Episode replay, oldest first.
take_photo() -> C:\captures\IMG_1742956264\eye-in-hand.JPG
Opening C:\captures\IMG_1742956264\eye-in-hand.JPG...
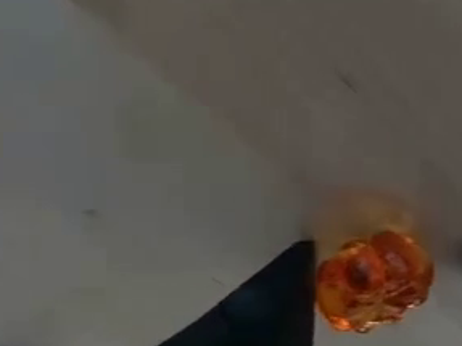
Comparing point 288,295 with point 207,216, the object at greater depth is point 207,216.
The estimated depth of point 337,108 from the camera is 86 mm.
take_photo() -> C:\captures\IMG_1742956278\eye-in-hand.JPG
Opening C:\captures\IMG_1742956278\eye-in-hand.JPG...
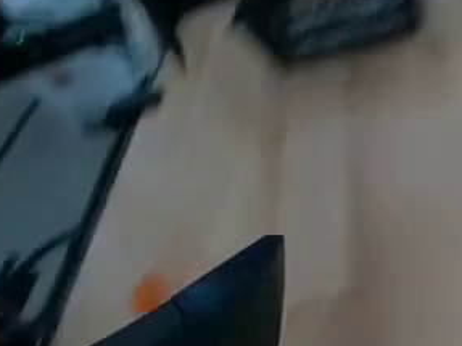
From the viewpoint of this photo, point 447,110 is 328 mm away.
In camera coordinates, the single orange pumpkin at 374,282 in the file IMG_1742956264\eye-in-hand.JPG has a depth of 93 mm.
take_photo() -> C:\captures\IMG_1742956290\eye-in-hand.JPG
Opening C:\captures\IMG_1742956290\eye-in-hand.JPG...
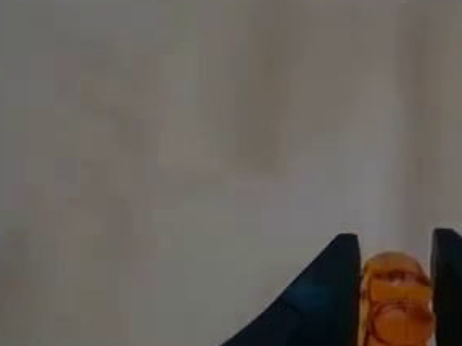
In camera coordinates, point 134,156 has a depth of 199 mm.
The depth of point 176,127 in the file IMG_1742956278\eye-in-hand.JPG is 477 mm.
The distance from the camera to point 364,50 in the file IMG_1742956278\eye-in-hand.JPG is 425 mm.
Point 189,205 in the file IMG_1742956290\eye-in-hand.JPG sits 188 mm from the camera.
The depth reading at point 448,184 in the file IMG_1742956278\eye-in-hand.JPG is 285 mm.
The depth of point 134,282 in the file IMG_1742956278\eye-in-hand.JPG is 361 mm.
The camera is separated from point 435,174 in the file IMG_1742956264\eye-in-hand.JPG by 89 mm.
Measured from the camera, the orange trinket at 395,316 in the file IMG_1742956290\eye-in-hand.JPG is 90 mm away.
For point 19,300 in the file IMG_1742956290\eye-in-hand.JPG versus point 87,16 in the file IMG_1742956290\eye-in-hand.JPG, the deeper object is point 87,16 in the file IMG_1742956290\eye-in-hand.JPG.
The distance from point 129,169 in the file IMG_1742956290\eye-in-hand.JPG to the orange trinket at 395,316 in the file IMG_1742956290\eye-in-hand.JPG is 127 mm.
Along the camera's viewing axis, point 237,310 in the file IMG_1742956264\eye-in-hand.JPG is 74 mm out.
